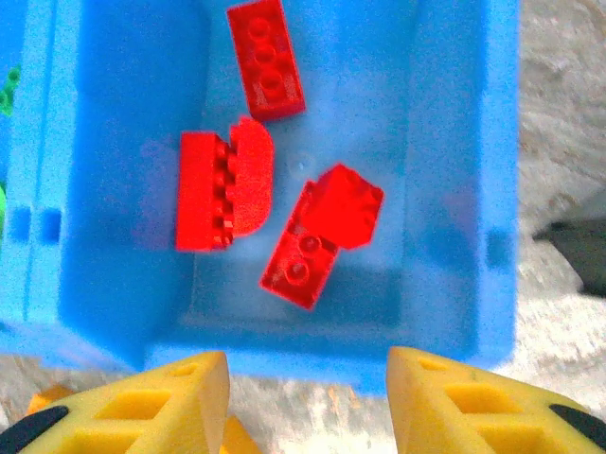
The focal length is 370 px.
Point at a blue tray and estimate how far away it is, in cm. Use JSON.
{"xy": [454, 142], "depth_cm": 13.6}
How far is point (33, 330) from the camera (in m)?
0.127
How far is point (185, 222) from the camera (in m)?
0.196
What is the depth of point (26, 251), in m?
0.120
